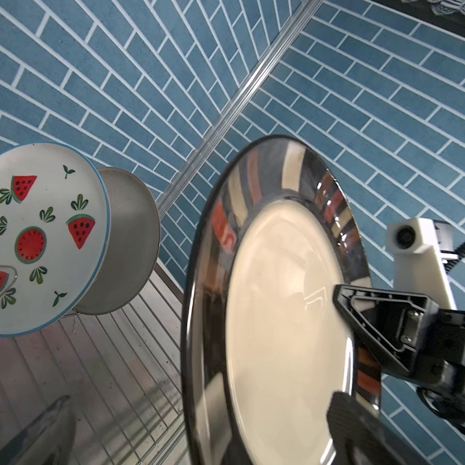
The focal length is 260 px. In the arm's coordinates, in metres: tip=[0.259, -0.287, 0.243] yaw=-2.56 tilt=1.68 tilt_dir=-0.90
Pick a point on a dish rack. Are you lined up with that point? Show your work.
Dish rack: pixel (106, 359)
Going straight down, the gripper lands at: (198, 405)
Offset right in the picture ≈ 0.015 m, after correcting for the viewing angle (in raw pixels, the point is left of the landing spot)
Offset up in the picture ≈ 0.250 m
Picture right, in the arm's axes = (cos(yaw), sin(yaw)) = (cos(-2.56), sin(-2.56)) = (-0.836, -0.549)
Picture up, in the arm's axes = (-sin(yaw), cos(yaw)) = (0.549, -0.836)
Move = offset right × picture right + offset up × picture up = 0.015 × (-0.836, -0.549) + 0.250 × (0.549, -0.836) = (0.125, -0.217) m
Goal = tip + move = (0.259, -0.287) + (0.125, -0.217) = (0.384, -0.504) m
Length of the move = √(0.125² + (-0.217)²) = 0.250 m
Lined up (within 0.02 m)? 0.250 ≥ 0.02, so no
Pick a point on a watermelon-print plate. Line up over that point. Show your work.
Watermelon-print plate: pixel (37, 194)
Going straight down, the gripper lands at: (198, 405)
Offset right in the picture ≈ -0.172 m
Offset up in the picture ≈ 0.242 m
Picture right, in the arm's axes = (cos(yaw), sin(yaw)) = (cos(-2.56), sin(-2.56)) = (-0.836, -0.549)
Picture up, in the arm's axes = (-sin(yaw), cos(yaw)) = (0.549, -0.836)
Move = offset right × picture right + offset up × picture up = -0.172 × (-0.836, -0.549) + 0.242 × (0.549, -0.836) = (0.277, -0.108) m
Goal = tip + move = (0.259, -0.287) + (0.277, -0.108) = (0.536, -0.395) m
Length of the move = √(0.277² + (-0.108)²) = 0.297 m
Already lined up (within 0.02 m)? 0.297 ≥ 0.02, so no
